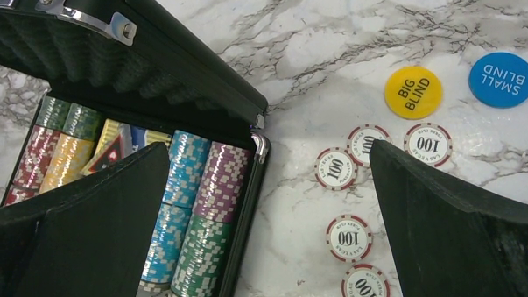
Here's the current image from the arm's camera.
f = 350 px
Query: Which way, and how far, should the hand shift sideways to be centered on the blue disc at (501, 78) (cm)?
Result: right by 19.7 cm
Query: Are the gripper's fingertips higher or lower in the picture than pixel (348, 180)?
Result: higher
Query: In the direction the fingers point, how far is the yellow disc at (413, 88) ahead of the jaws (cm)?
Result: 13.4 cm
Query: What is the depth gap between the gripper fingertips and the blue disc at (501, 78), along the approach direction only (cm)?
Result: 12.6 cm
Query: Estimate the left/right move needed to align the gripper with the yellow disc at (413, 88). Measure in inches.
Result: right by 5.1 in
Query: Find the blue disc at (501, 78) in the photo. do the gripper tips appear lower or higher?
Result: lower
